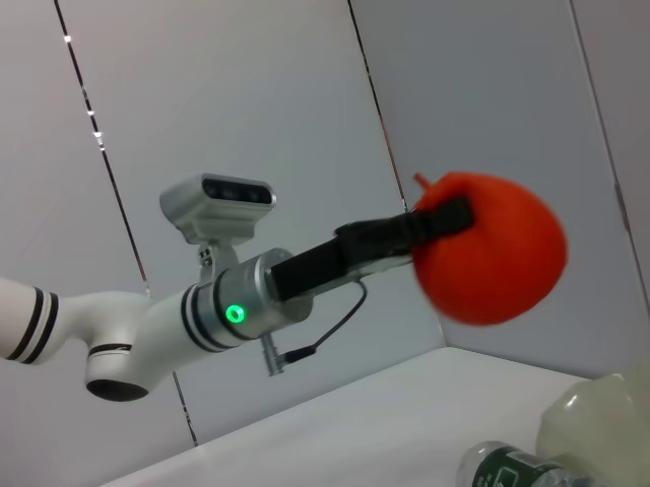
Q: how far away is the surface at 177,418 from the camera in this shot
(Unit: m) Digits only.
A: 0.853
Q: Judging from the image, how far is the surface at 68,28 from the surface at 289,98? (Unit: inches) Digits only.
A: 12.2
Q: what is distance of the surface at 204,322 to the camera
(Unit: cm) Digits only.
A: 47.5
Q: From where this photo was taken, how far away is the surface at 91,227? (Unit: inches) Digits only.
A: 32.4
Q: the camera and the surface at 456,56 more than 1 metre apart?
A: no
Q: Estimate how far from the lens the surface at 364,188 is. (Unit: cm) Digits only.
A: 95.3
